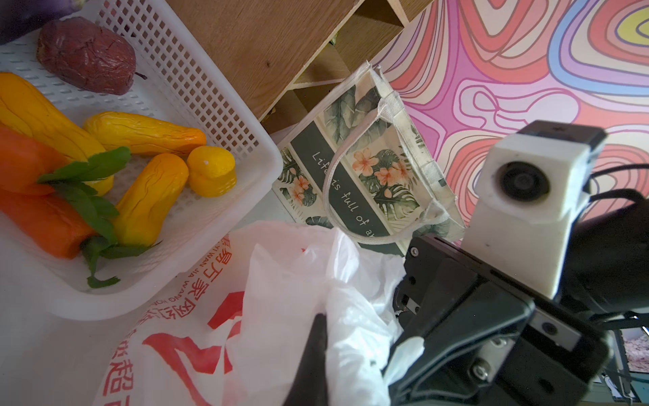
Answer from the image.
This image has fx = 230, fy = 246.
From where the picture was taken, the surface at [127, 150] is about 19 centimetres away.
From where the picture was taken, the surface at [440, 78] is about 58 centimetres away.
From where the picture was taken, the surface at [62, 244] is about 19 centimetres away.
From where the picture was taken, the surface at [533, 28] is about 48 centimetres away.
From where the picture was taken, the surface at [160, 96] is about 33 centimetres away.
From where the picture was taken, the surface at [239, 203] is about 26 centimetres away.
